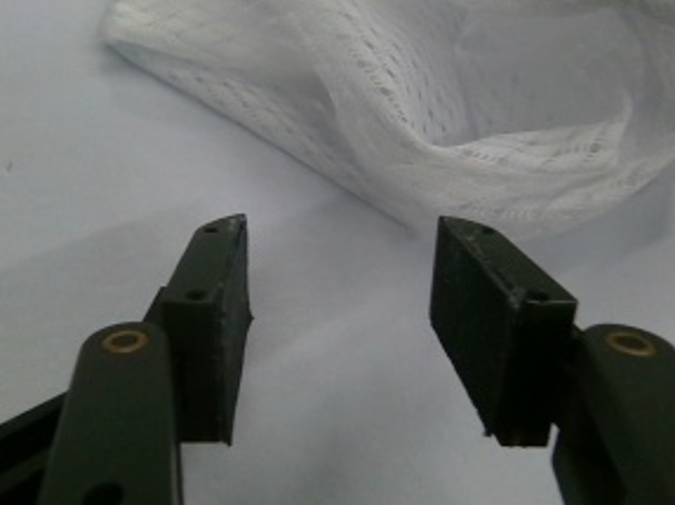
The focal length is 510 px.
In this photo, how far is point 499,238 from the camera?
0.093 m

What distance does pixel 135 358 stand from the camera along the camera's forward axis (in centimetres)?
6.4

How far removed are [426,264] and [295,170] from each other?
0.151 ft

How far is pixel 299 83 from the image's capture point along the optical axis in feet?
0.467

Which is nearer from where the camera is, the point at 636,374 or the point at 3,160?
the point at 636,374

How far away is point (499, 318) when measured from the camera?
0.251ft

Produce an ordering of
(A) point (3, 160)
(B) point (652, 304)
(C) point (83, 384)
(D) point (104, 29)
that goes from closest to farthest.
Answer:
(C) point (83, 384), (A) point (3, 160), (D) point (104, 29), (B) point (652, 304)

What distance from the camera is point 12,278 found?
0.105 metres

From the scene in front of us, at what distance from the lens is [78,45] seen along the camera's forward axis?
0.429 ft

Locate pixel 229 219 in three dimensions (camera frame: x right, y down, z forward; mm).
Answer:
(-21, -6, 98)

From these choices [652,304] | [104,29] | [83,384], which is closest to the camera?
[83,384]

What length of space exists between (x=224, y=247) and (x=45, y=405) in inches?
1.43

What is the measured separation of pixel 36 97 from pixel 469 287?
4.42 inches

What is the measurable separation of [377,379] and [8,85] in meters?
0.118

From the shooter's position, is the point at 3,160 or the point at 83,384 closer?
the point at 83,384

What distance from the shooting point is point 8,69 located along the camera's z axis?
0.397 ft

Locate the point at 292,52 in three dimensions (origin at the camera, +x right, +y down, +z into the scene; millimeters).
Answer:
(-12, -54, 138)

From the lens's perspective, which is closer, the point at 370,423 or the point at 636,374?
the point at 636,374

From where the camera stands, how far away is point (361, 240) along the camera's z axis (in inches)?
5.65

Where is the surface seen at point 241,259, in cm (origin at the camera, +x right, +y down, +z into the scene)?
(-1.8, 0.1, 9.3)

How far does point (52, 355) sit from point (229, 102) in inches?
3.12

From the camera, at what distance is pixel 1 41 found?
0.123 m

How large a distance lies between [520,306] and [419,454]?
2.75 inches
